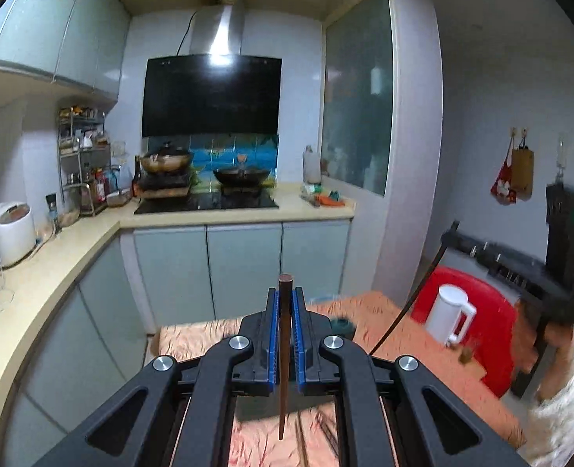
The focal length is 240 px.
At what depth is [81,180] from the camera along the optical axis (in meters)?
0.86

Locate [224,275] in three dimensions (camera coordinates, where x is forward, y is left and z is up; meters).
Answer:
(1.194, 0.317, -0.215)

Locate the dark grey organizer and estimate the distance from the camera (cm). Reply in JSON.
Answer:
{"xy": [260, 406], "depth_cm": 31.0}

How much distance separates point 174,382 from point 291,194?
1.49 metres

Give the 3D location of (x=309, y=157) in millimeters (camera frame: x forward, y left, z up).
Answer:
(1594, -154, 515)

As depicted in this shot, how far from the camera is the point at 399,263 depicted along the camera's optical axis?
1129 millimetres

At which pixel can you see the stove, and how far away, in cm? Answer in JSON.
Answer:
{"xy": [207, 202], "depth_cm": 123.8}

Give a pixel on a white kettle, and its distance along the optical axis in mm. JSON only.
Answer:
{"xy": [448, 316], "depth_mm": 725}

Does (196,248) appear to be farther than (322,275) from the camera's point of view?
No

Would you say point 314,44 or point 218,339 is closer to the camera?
point 218,339

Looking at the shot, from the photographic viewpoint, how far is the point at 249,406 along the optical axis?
0.996 feet

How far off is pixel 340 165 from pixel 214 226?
2.706 ft

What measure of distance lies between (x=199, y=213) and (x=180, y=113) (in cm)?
68.1

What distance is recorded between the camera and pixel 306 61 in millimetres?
1402

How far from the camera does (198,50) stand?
1.11m

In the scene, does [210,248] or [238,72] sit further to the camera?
[238,72]

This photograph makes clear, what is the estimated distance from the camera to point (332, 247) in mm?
1317

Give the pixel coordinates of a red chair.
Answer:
(494, 302)

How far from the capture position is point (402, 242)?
108.6 centimetres

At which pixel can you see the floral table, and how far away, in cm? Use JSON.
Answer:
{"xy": [433, 361], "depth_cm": 44.8}

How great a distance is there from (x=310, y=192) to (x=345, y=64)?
87.3 cm

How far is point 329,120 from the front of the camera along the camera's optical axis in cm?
147.8

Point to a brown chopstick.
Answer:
[283,400]
